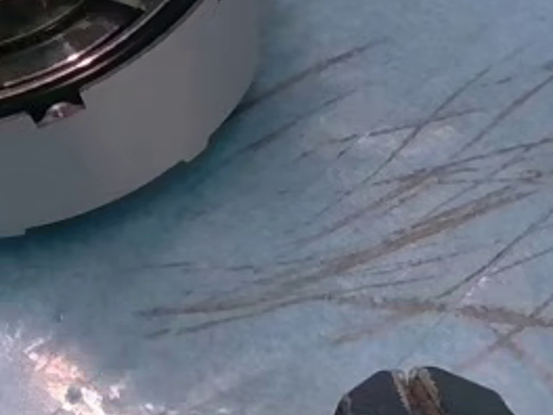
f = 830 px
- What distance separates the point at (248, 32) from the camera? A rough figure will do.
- 15 centimeters.
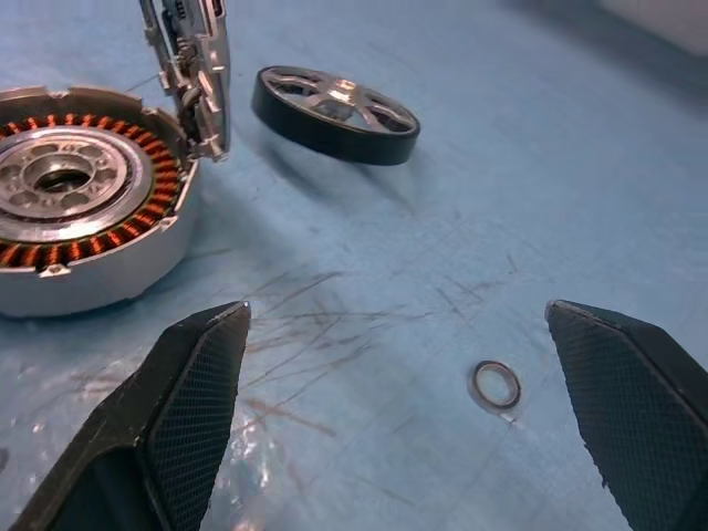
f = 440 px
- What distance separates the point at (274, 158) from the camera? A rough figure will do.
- 22 centimeters.
